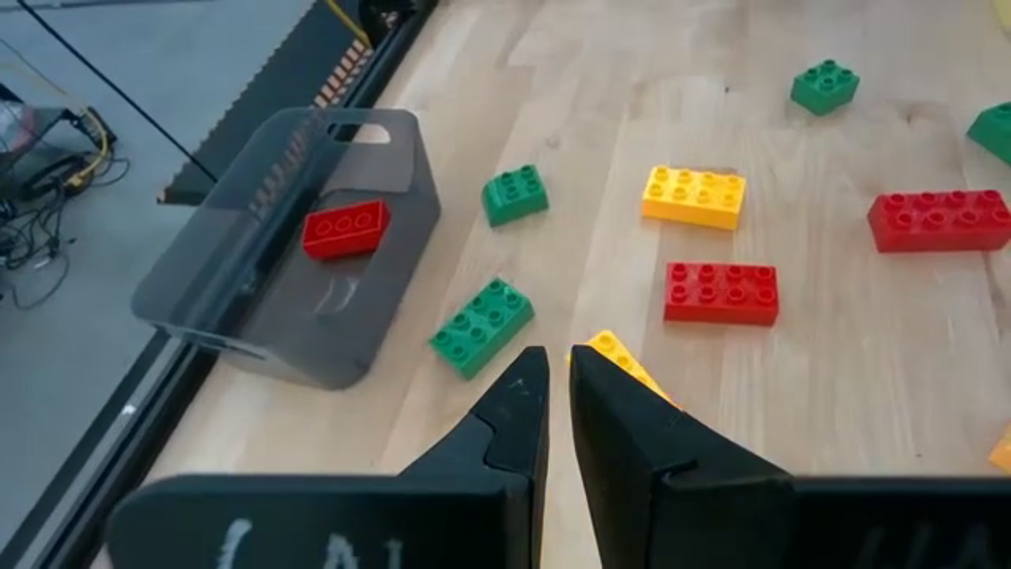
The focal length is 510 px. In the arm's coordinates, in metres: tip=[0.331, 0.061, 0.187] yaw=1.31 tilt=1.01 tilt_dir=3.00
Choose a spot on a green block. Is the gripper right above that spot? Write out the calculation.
Green block: pixel (479, 331)
Where the gripper would land: (600, 552)
Error right in the image: about -0.061 m
Error up in the image: about 0.124 m
Image right, in the arm's axes = (cos(yaw), sin(yaw)) = (cos(1.31), sin(1.31)) = (0.258, 0.966)
Image up, in the arm's axes = (-sin(yaw), cos(yaw)) = (-0.966, 0.258)
Move = error right * image right + error up * image up = -0.061 * (0.258, 0.966) + 0.124 * (-0.966, 0.258) = (-0.136, -0.027) m
Target = tip + move = (0.331, 0.061) + (-0.136, -0.027) = (0.195, 0.034) m
Distance to move = sqrt((-0.136)^2 + (-0.027)^2) = 0.139 m
Lined up (within 0.02 m)? 0.139 >= 0.02, so no
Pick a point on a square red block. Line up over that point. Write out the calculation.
Square red block: pixel (717, 293)
Where the gripper would land: (600, 552)
Error right in the image: about 0.084 m
Error up in the image: about 0.133 m
Image right, in the arm's axes = (cos(yaw), sin(yaw)) = (cos(1.31), sin(1.31)) = (0.258, 0.966)
Image up, in the arm's axes = (-sin(yaw), cos(yaw)) = (-0.966, 0.258)
Move = error right * image right + error up * image up = 0.084 * (0.258, 0.966) + 0.133 * (-0.966, 0.258) = (-0.107, 0.115) m
Target = tip + move = (0.331, 0.061) + (-0.107, 0.115) = (0.224, 0.176) m
Distance to move = sqrt((-0.107)^2 + 0.115^2) = 0.157 m
Lined up to begin with (within 0.02 m)? 0.157 >= 0.02, so no
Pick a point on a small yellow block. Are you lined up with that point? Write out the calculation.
Small yellow block: pixel (689, 196)
Where the gripper would land: (600, 552)
Error right in the image: about 0.084 m
Error up in the image: about 0.211 m
Image right, in the arm's axes = (cos(yaw), sin(yaw)) = (cos(1.31), sin(1.31)) = (0.258, 0.966)
Image up, in the arm's axes = (-sin(yaw), cos(yaw)) = (-0.966, 0.258)
Move = error right * image right + error up * image up = 0.084 * (0.258, 0.966) + 0.211 * (-0.966, 0.258) = (-0.182, 0.136) m
Target = tip + move = (0.331, 0.061) + (-0.182, 0.136) = (0.149, 0.197) m
Distance to move = sqrt((-0.182)^2 + 0.136^2) = 0.227 m
Lined up (within 0.02 m)? 0.227 >= 0.02, so no
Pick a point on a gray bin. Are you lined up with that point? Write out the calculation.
Gray bin: pixel (293, 313)
Where the gripper would land: (600, 552)
Error right in the image: about -0.213 m
Error up in the image: about 0.170 m
Image right, in the arm's axes = (cos(yaw), sin(yaw)) = (cos(1.31), sin(1.31)) = (0.258, 0.966)
Image up, in the arm's axes = (-sin(yaw), cos(yaw)) = (-0.966, 0.258)
Move = error right * image right + error up * image up = -0.213 * (0.258, 0.966) + 0.170 * (-0.966, 0.258) = (-0.219, -0.162) m
Target = tip + move = (0.331, 0.061) + (-0.219, -0.162) = (0.112, -0.101) m
Distance to move = sqrt((-0.219)^2 + (-0.162)^2) = 0.272 m
Lined up (within 0.02 m)? 0.272 >= 0.02, so no
